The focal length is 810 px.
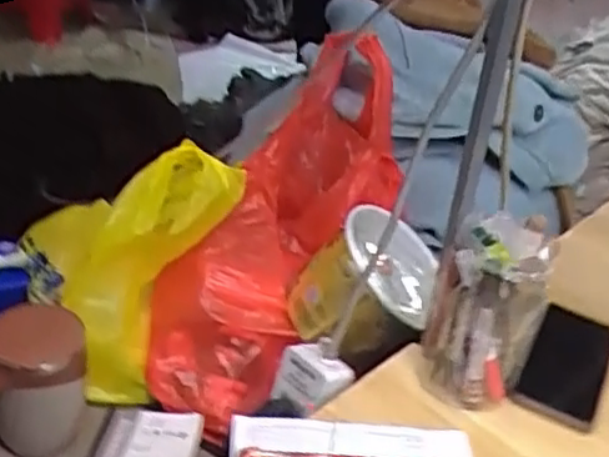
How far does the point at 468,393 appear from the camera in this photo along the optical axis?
2.252 feet

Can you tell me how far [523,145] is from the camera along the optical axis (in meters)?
1.022

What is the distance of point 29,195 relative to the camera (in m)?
1.593

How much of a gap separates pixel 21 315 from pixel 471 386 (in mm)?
424

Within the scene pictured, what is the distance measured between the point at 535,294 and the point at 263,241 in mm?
336

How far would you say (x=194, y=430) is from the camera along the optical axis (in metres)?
0.815

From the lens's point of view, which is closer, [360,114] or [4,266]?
[4,266]

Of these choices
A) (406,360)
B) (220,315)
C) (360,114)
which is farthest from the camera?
(360,114)

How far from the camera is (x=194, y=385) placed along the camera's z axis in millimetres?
831

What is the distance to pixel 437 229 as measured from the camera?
104.4 centimetres

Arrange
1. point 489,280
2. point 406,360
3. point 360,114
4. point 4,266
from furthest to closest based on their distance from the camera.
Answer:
point 360,114 > point 4,266 > point 406,360 > point 489,280

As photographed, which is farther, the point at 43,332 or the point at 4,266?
the point at 4,266

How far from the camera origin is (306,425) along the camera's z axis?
642 millimetres

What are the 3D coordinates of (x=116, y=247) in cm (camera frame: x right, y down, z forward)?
(-19.7, 2.0, 84.7)

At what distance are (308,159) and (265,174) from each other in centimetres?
14.9

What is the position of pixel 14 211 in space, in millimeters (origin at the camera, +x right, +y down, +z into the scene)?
(-591, -34, 1641)

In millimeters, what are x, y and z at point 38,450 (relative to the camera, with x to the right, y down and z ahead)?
(-253, 210, 765)

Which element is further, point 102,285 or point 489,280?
point 102,285

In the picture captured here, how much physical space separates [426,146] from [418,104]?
59 millimetres

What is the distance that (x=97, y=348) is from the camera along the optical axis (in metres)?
0.833

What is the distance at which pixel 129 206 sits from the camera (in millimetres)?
791

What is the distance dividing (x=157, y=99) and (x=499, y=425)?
1.364 meters

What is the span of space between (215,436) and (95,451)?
119 mm
